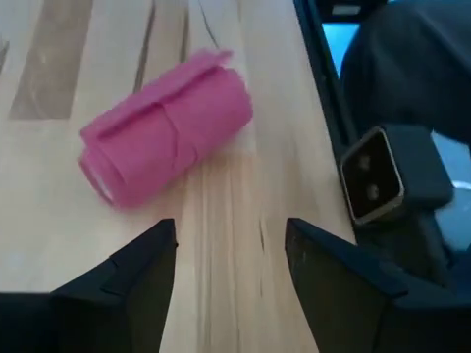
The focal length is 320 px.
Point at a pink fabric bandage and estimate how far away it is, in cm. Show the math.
Position in the image: (172, 123)
Opposite edges: (142, 90), (191, 165)
Size in pixels = sqrt((191 - 142)^2 + (165 - 90)^2) = 90 px
True size ≈ 5.3 cm
Depth = focal length * true size / size in pixels = 320 * 5.3 / 90 = 18.8 cm
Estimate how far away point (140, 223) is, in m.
0.204
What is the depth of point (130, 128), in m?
0.177
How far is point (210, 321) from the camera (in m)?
0.178
